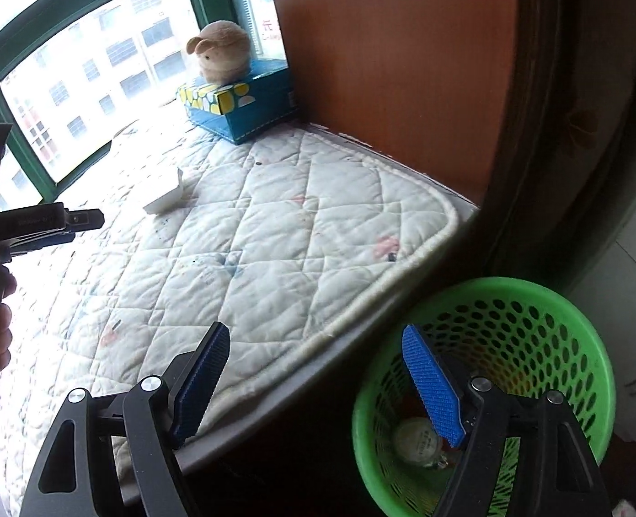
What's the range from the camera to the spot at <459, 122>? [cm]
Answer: 20.4 cm
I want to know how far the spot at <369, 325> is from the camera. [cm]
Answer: 20.4 cm
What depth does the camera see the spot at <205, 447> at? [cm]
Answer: 16.1 cm
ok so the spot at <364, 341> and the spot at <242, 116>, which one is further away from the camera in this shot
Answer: the spot at <242, 116>
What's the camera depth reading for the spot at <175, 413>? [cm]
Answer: 6.4 cm
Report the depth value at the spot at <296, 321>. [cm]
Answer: 20.5 cm
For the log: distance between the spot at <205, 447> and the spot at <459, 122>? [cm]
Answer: 33.3 cm
